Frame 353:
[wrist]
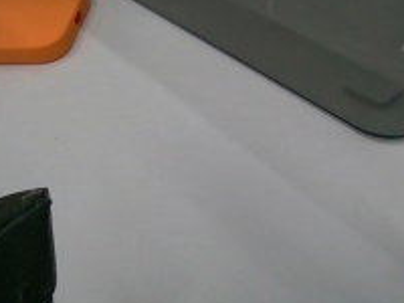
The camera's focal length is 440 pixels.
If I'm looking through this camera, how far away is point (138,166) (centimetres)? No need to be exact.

19 centimeters.

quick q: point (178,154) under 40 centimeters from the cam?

Yes.

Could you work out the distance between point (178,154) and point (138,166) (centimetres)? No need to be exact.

2 centimeters.

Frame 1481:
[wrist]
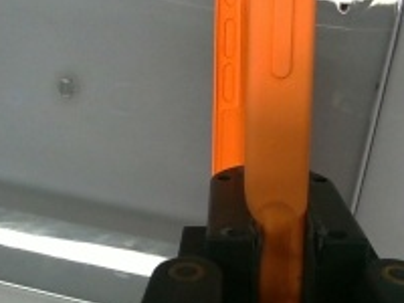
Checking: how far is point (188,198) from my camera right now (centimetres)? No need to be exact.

16 centimeters.

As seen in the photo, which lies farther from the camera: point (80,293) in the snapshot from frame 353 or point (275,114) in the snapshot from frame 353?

Point (275,114) in the snapshot from frame 353.

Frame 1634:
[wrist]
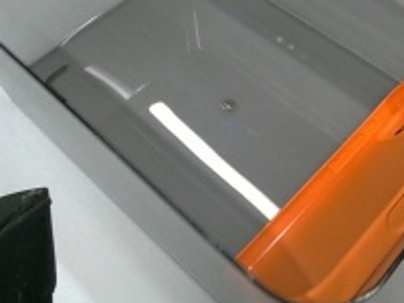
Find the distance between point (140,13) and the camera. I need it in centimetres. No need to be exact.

30 centimeters.

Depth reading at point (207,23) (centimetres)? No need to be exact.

29 centimeters.

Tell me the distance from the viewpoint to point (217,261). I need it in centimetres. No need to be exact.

14 centimeters.

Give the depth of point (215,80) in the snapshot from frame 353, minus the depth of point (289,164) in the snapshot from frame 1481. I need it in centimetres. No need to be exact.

15 centimeters.

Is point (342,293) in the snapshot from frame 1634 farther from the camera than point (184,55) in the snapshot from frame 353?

No.

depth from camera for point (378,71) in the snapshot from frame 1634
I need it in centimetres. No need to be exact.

26 centimeters.

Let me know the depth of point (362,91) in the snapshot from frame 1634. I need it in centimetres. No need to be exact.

25 centimeters.

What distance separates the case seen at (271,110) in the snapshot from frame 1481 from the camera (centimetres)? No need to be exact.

7 centimeters.

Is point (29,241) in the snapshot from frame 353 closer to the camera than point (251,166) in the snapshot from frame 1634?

Yes.

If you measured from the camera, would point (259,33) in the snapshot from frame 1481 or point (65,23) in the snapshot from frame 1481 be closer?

Point (259,33) in the snapshot from frame 1481.

